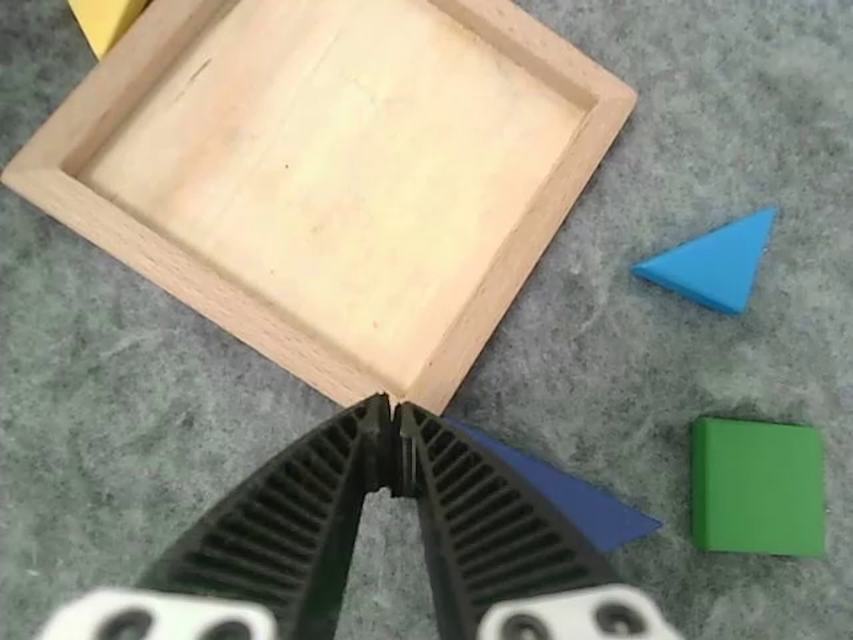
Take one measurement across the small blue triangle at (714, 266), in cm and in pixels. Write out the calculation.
Physical span ≈ 2.4 cm
Edge pixels: (701, 236), (735, 313)
Apparent span = √((735 − 701)² + (313 − 236)²) = 84 px
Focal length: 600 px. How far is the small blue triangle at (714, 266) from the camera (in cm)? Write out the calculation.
Depth = focal length × physical span ÷ apparent span = 600 × 2.4 ÷ 84 = 17.1 cm
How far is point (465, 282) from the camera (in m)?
0.166
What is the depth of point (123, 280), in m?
0.153
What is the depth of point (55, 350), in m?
0.148
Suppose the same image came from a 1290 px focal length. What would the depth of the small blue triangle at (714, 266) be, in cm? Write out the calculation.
Depth = focal length × physical span ÷ apparent span = 1290 × 2.4 ÷ 84 = 36.9 cm
